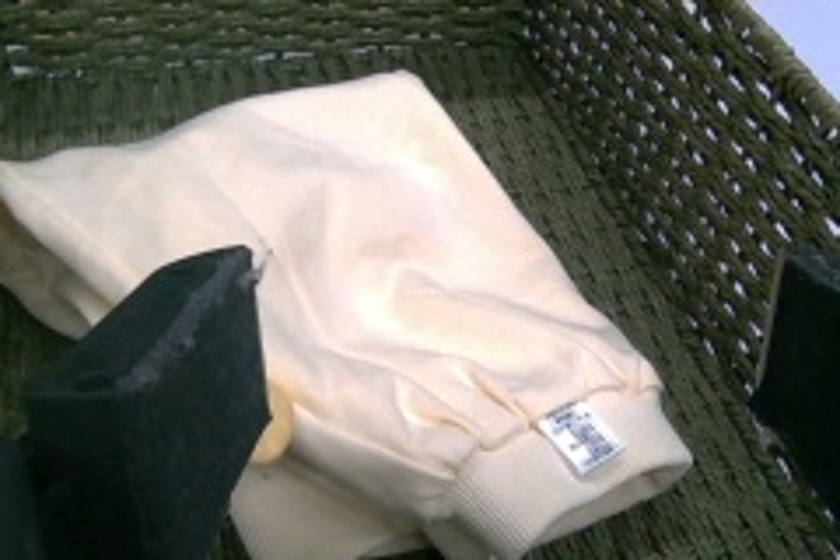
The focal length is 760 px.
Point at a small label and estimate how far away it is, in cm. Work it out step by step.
Pixel: (586, 442)
Edge pixels: (563, 411), (602, 461)
Span in the image = √((602 - 563)² + (461 - 411)²) = 63 px
True span ≈ 1.8 cm
Depth = focal length · true span / span in the image = 760 · 1.8 / 63 = 21.7 cm
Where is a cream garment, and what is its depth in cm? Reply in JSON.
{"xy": [484, 435], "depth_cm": 20.9}
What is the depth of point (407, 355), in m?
0.228
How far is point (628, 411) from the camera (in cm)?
23.7
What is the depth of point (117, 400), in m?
0.071
